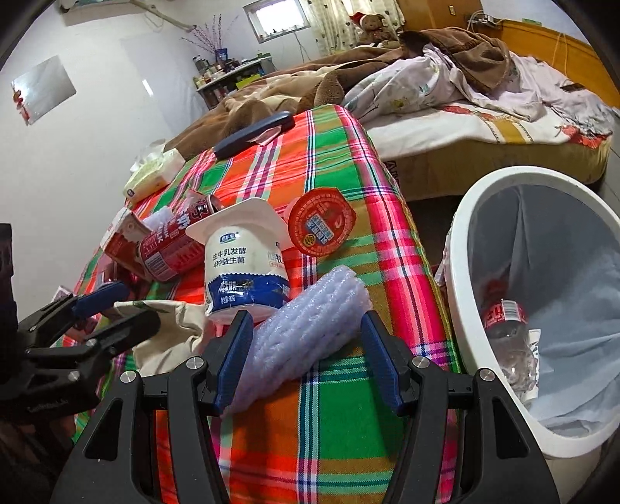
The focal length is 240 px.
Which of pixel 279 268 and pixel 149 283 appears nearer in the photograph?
pixel 279 268

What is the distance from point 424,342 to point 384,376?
0.141 feet

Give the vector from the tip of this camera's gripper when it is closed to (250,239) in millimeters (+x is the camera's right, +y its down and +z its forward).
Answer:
(-32, -47, 8)

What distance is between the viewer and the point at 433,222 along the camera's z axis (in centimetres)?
60.0

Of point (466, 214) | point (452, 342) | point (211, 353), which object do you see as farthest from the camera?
point (466, 214)

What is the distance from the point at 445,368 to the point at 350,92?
0.597 metres

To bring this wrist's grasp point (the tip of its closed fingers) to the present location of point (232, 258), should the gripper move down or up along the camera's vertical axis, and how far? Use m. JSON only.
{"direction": "up", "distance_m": 0.035}

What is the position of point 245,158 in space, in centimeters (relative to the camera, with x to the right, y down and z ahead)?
(-8.9, -15.0, 33.5)

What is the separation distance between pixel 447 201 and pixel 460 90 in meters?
0.374

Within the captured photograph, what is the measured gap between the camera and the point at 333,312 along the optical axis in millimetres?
113

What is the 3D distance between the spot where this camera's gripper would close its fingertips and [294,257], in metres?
0.058

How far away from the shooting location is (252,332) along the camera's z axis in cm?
11.4

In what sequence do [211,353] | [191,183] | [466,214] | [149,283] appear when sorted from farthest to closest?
1. [191,183]
2. [149,283]
3. [466,214]
4. [211,353]

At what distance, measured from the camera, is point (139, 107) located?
113.3cm

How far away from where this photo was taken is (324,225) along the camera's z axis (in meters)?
0.153

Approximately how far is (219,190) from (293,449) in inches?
11.37

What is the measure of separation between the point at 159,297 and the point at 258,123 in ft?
1.055

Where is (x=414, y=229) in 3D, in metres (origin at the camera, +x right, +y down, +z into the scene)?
(0.082, -0.020, 0.163)

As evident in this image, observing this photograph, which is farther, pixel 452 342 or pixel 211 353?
pixel 452 342

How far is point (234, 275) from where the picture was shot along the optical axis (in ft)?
0.407

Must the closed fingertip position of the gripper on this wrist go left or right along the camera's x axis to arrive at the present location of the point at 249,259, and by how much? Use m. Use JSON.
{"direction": "left", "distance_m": 0.031}

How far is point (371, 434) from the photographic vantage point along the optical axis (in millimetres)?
87

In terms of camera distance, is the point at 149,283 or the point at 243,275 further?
the point at 149,283

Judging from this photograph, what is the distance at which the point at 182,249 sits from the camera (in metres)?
0.179

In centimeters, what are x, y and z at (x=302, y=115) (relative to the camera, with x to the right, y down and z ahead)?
(-0.2, -25.3, 37.5)

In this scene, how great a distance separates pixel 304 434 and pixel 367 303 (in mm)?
77

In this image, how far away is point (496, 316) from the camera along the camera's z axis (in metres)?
0.173
